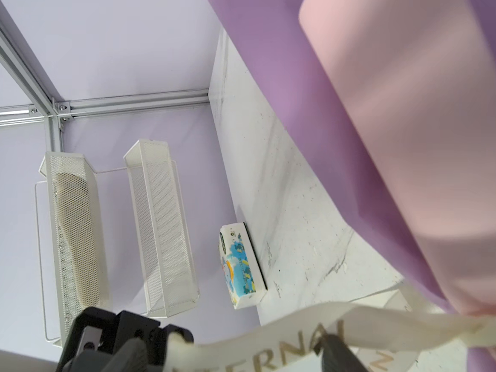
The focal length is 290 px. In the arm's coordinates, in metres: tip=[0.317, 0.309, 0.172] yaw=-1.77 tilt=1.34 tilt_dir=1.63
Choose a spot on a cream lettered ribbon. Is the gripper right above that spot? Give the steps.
Cream lettered ribbon: at (269, 350)
Spot straight below the gripper: (245, 345)
Offset right in the picture ≈ 0.005 m
Offset up in the picture ≈ 0.002 m
Picture right, in the arm's axes = (cos(yaw), sin(yaw)) = (cos(-1.77), sin(-1.77)) = (-0.198, -0.980)
Picture up, in the arm's axes = (-sin(yaw), cos(yaw)) = (0.980, -0.198)
Move = offset right × picture right + offset up × picture up = 0.005 × (-0.198, -0.980) + 0.002 × (0.980, -0.198) = (0.001, -0.005) m
Goal = tip + move = (0.317, 0.309) + (0.001, -0.005) = (0.318, 0.304) m
Length of the move = √(0.001² + (-0.005)²) = 0.005 m
Lined up (within 0.02 m)? 0.005 < 0.02, so yes
